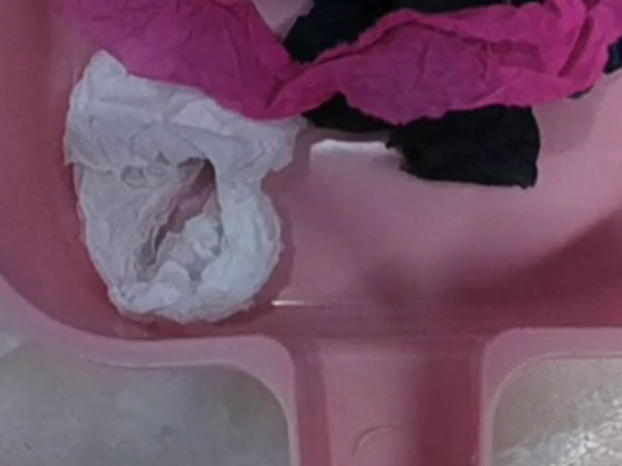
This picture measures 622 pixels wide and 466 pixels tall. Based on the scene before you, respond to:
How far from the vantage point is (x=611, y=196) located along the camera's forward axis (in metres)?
0.11

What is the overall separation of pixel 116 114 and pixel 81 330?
3.6cm

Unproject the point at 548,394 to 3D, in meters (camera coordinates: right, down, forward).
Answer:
(0.042, 0.029, 0.113)

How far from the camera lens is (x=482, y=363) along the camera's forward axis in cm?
7.8

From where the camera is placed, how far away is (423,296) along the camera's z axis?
0.12m

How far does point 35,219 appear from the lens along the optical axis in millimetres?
111

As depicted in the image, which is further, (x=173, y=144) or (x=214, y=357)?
(x=173, y=144)

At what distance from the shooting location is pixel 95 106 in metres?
0.11

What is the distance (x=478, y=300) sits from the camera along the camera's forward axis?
114mm

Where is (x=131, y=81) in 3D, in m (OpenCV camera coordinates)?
(-0.030, -0.024, 0.107)

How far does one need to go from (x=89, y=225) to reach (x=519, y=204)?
74 millimetres

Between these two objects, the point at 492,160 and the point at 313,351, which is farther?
the point at 492,160

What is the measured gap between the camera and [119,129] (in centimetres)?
10.8

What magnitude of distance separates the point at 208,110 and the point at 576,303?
7.0 cm

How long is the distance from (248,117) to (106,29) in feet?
0.09

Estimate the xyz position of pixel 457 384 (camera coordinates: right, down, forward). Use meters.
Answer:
(0.017, 0.018, 0.078)

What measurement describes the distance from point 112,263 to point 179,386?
2.7cm

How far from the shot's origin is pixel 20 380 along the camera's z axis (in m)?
0.13

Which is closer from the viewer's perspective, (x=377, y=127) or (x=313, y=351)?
(x=313, y=351)

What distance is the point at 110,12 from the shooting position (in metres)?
0.10

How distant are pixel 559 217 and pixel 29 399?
0.11 meters
